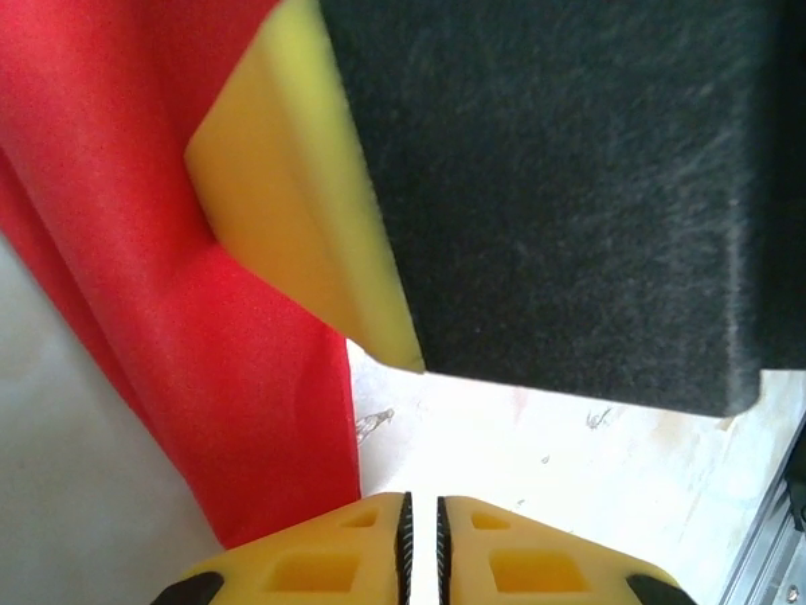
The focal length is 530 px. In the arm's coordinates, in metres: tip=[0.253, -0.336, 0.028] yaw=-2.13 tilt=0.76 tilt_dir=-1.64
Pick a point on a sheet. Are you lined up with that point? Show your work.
Sheet: pixel (202, 350)
Where the gripper would land if it went straight down: (380, 494)
Offset right in the image ~ -0.033 m
Offset up in the image ~ 0.032 m
Image right, in the arm's axes = (cos(yaw), sin(yaw)) = (cos(-2.13), sin(-2.13)) = (-0.531, -0.848)
Image up, in the arm's axes = (-sin(yaw), cos(yaw)) = (0.848, -0.531)
Move = offset right * image right + offset up * image up = -0.033 * (-0.531, -0.848) + 0.032 * (0.848, -0.531) = (0.045, 0.011) m
Target = tip + move = (0.253, -0.336) + (0.045, 0.011) = (0.298, -0.325) m
Distance to move = sqrt(0.045**2 + 0.011**2) = 0.046 m
Lined up (within 0.02 m)? 0.046 >= 0.02, so no
